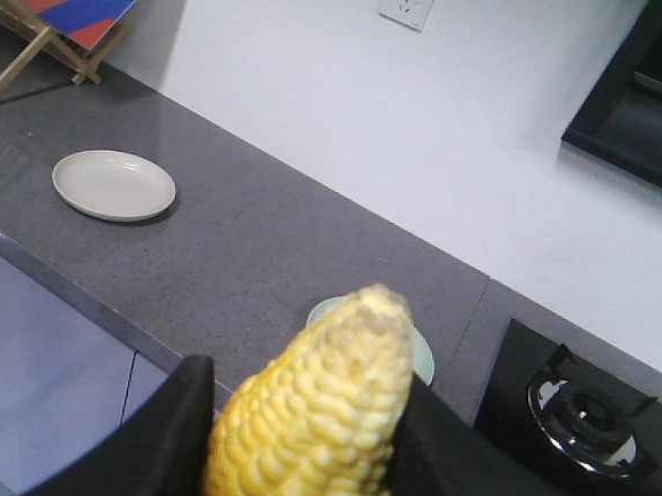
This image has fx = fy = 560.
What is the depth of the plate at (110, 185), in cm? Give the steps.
Real span ≈ 19.5 cm
Opposite edges: (53, 179), (174, 192)
Apparent span = √((174 - 53)² + (192 - 179)²) = 122 px
Depth = focal length × real span / apparent span = 560 × 19.5 / 122 = 89.5 cm
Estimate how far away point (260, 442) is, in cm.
9.7
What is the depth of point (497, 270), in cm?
113.0
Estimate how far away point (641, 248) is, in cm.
98.9
